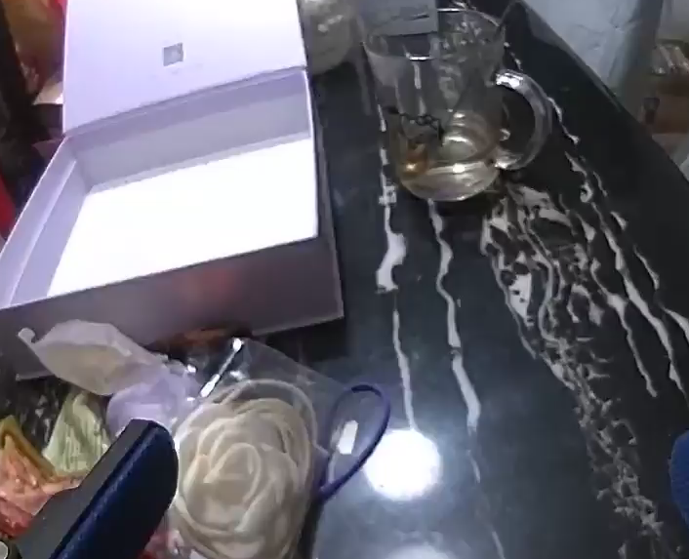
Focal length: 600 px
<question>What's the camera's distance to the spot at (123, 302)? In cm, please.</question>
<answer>That's 32 cm.</answer>
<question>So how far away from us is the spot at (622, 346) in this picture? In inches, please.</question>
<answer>11 in from the camera.</answer>
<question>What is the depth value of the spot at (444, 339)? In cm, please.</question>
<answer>About 31 cm.</answer>
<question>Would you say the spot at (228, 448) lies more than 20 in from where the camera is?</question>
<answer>no</answer>
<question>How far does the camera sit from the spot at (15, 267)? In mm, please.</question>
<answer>Close to 372 mm.</answer>
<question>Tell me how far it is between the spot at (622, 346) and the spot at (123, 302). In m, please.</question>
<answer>It's about 0.27 m.</answer>
